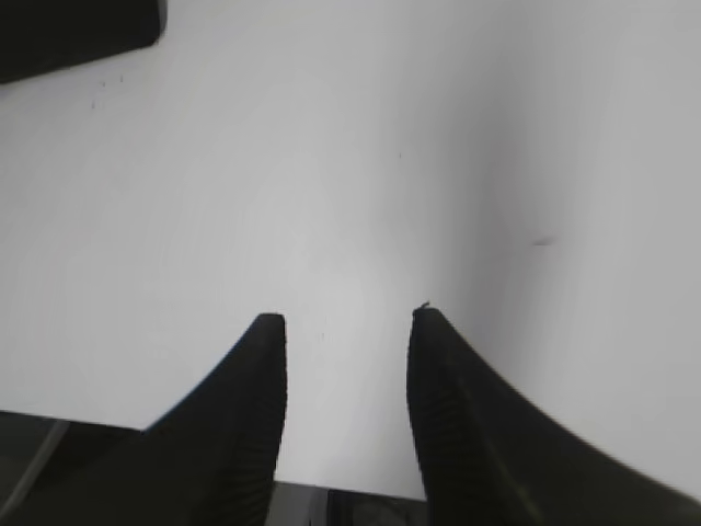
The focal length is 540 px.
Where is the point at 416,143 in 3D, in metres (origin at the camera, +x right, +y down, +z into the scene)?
(0.038, -0.059, 0.318)

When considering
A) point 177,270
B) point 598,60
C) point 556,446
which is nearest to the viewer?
point 556,446

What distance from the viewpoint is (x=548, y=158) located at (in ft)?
1.026

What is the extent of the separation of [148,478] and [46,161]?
0.338m

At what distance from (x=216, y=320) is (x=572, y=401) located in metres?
0.231

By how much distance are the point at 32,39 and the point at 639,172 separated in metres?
0.344

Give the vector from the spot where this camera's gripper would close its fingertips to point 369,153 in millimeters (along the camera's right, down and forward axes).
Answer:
(11, -79, 201)

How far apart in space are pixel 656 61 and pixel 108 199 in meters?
0.333

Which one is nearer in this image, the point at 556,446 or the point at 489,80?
the point at 556,446

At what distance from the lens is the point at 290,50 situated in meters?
0.317

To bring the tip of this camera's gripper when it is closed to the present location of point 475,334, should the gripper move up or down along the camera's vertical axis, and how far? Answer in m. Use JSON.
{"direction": "down", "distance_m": 0.032}

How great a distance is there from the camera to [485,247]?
0.325m

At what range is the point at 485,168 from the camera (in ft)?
1.040

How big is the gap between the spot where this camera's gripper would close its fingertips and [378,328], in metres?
0.222

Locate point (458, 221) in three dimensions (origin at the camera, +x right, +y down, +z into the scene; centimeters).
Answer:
(6.4, -1.3, 32.4)

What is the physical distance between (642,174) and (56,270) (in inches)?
14.45

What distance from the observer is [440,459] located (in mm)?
91

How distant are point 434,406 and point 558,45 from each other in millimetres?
268

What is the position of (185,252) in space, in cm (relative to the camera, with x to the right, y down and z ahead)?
(-10.7, 0.6, 34.5)

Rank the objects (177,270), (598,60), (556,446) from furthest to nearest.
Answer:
(177,270), (598,60), (556,446)

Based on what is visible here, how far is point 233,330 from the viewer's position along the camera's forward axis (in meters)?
0.351

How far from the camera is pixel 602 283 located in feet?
1.057

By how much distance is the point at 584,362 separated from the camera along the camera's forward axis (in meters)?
0.332

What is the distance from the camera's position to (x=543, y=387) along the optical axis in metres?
0.337

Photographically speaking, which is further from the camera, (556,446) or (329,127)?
(329,127)

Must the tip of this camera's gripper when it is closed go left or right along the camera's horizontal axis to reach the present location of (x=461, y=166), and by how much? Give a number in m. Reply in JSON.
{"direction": "right", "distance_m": 0.065}
